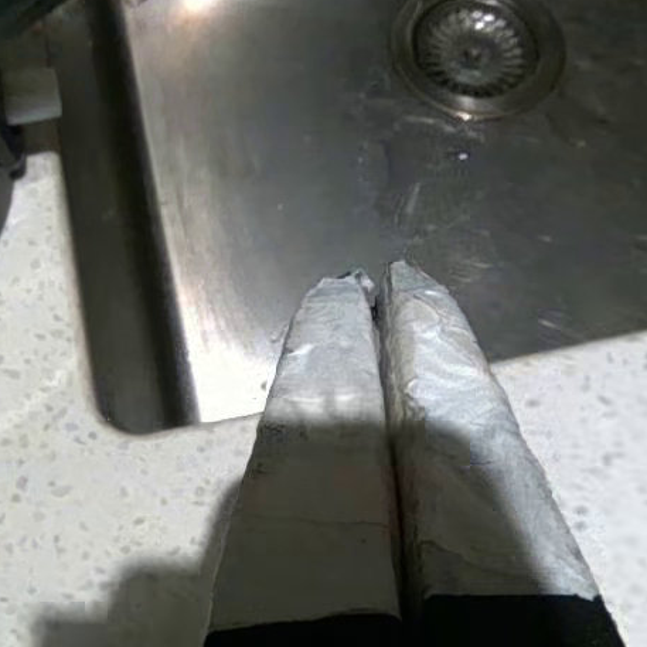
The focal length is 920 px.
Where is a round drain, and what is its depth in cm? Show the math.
Position in the image: (474, 38)
Opposite edges: (391, 45), (561, 45)
Size in the image = 561 − 391 = 170 px
True size ≈ 11.3 cm
Depth = focal length × true size ÷ size in the image = 920 × 11.3 ÷ 170 = 61.2 cm
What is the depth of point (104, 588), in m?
0.292
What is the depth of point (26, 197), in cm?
32.8
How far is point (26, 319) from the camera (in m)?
0.316
